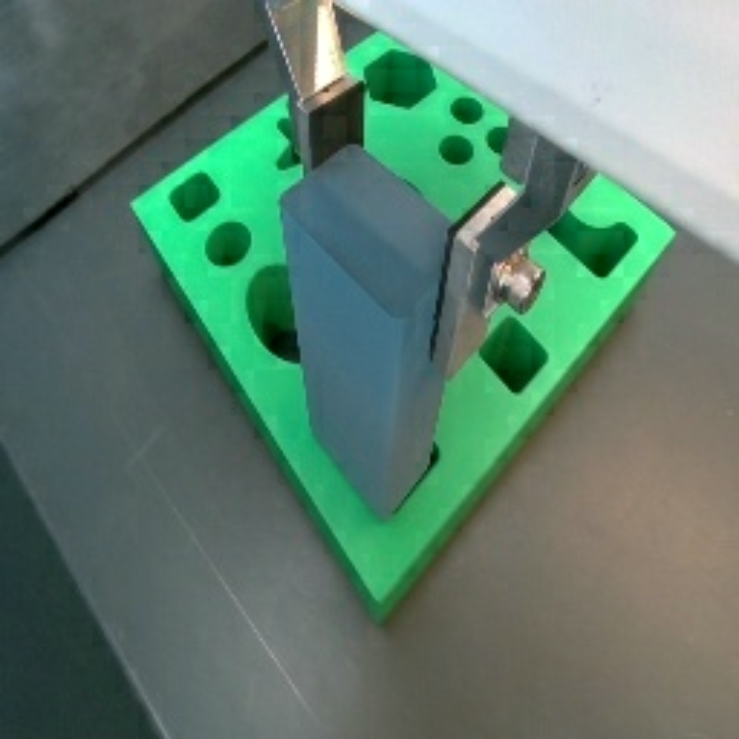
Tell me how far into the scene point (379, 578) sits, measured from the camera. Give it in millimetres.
Looks like 186 mm.
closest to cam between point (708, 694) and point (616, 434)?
Point (708, 694) is in front.
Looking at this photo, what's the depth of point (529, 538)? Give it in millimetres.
Around 240 mm.
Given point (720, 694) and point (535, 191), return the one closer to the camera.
That's point (535, 191).
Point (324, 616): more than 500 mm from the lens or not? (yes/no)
No
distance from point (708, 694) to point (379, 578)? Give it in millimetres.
Looks like 164 mm.
